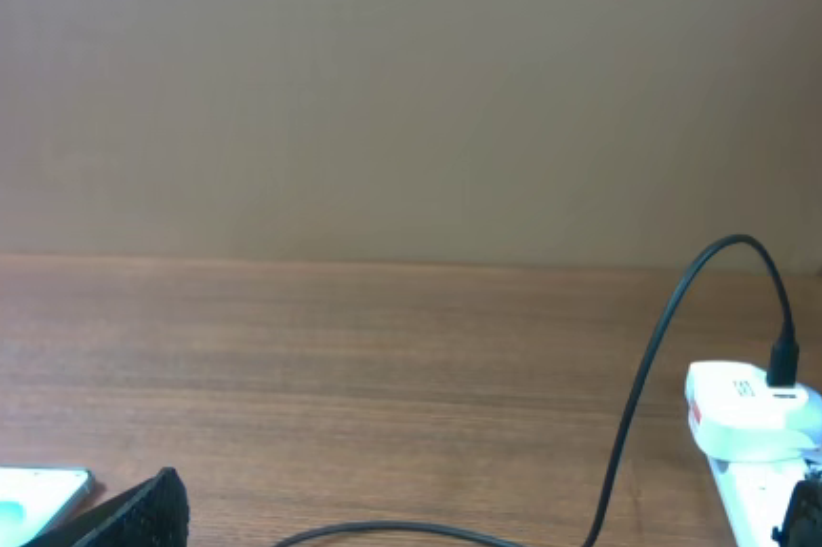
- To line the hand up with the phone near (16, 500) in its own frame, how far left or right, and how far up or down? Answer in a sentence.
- Move 25.7 cm to the left and 17.5 cm down.
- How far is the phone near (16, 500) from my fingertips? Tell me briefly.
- Distance from the fingertips to the phone near (16, 500): 35.9 cm.
